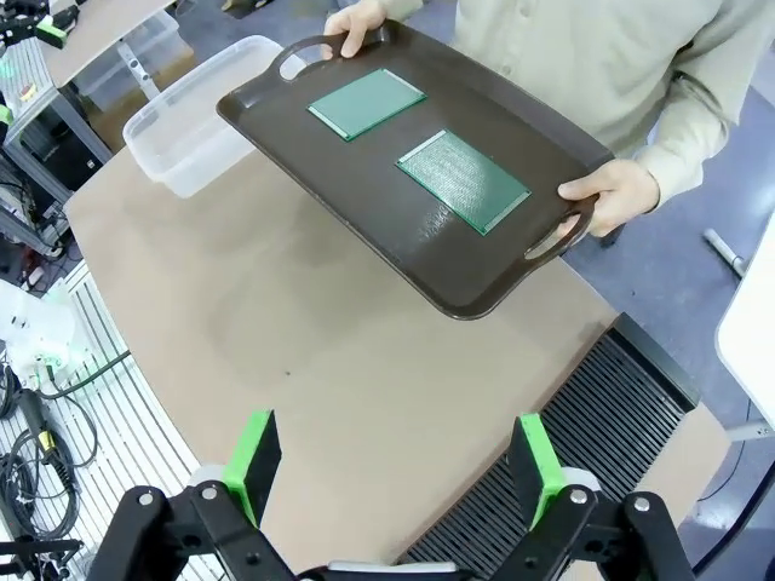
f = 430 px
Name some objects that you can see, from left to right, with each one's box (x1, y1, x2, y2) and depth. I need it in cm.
- clear plastic container: [74, 11, 188, 111]; 141.9 cm
- cardboard box: [85, 47, 199, 154]; 156.4 cm
- clear plastic container: [124, 36, 305, 199]; 75.3 cm
- green circuit board: [308, 69, 425, 142]; 46.8 cm
- green circuit board: [397, 131, 530, 235]; 43.1 cm

